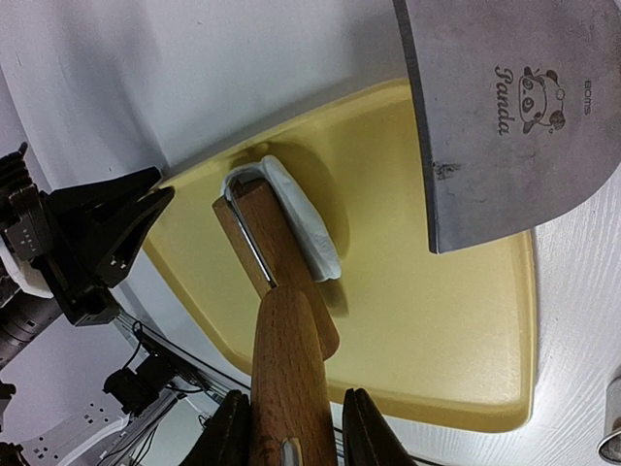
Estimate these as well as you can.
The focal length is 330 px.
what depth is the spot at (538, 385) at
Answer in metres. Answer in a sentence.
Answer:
In camera coordinates, the spot at (538, 385) has a depth of 0.14 metres.
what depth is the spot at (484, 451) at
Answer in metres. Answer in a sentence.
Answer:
In camera coordinates, the spot at (484, 451) has a depth of 0.22 metres.
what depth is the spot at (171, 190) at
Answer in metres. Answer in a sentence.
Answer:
In camera coordinates, the spot at (171, 190) has a depth of 0.22 metres.
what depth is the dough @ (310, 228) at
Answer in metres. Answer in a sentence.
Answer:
In camera coordinates, the dough @ (310, 228) has a depth of 0.15 metres.
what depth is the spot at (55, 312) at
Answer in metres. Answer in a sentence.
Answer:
In camera coordinates, the spot at (55, 312) has a depth of 0.19 metres.
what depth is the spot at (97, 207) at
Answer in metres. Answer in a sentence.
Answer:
In camera coordinates, the spot at (97, 207) has a depth of 0.19 metres.
